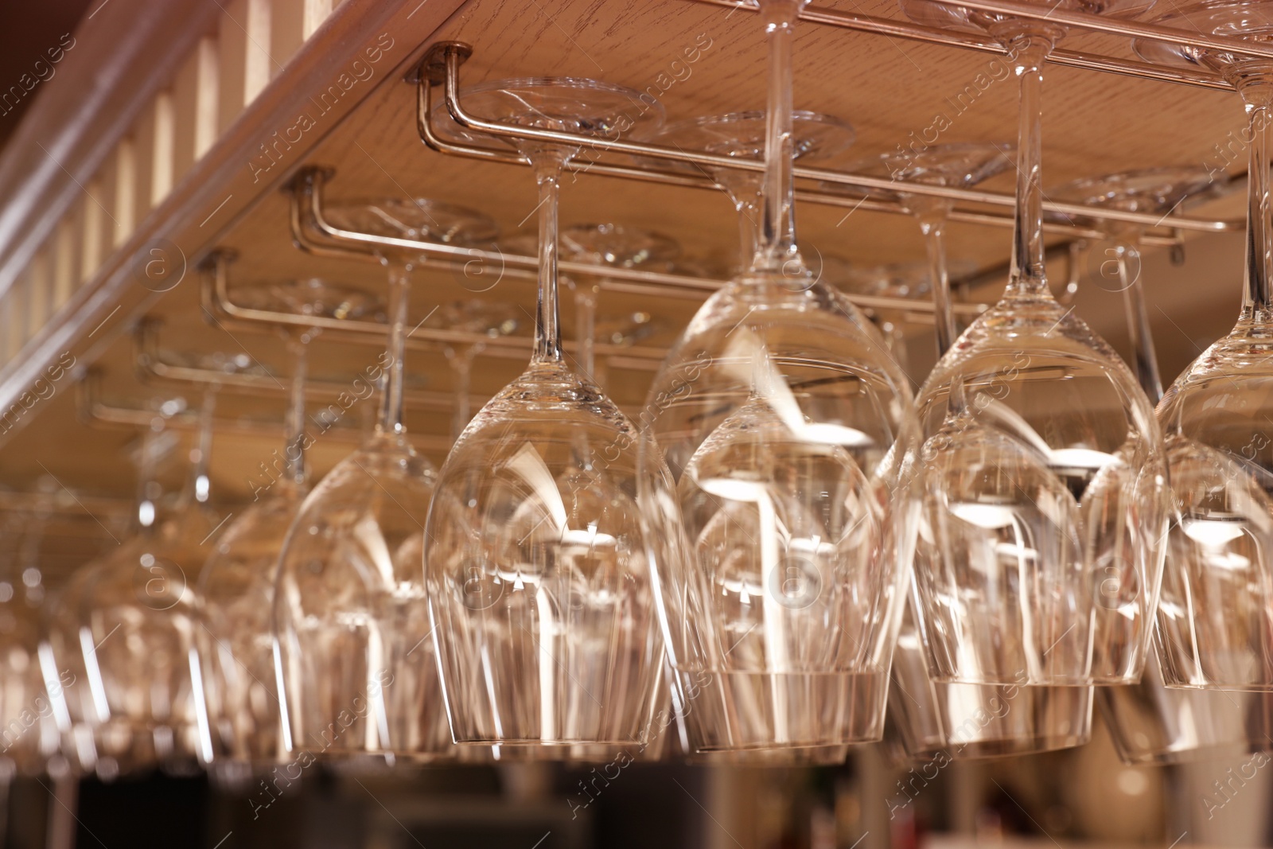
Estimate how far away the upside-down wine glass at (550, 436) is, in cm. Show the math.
Edge pixels: (542, 79), (542, 746)
Real size: about 18.5 cm
Apparent size = 746 - 79 = 667 px
Focal length: about 2860 px
Depth = focal length * real size / apparent size = 2860 * 18.5 / 667 = 79.3 cm
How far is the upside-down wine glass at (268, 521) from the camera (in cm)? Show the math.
Edge pixels: (308, 280), (265, 766)
Real size: about 18.3 cm
Apparent size = sqrt((308 - 265)^2 + (766 - 280)^2) = 488 px
Depth = focal length * real size / apparent size = 2860 * 18.3 / 488 = 107.2 cm
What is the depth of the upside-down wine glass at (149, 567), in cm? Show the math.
Edge pixels: (161, 404), (175, 765)
Real size: about 16.9 cm
Apparent size = sqrt((175 - 161)^2 + (765 - 404)^2) = 361 px
Depth = focal length * real size / apparent size = 2860 * 16.9 / 361 = 133.9 cm
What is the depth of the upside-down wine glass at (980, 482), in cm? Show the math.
Edge pixels: (1026, 135), (1026, 753)
Real size: about 19.9 cm
Apparent size = 753 - 135 = 618 px
Depth = focal length * real size / apparent size = 2860 * 19.9 / 618 = 92.1 cm
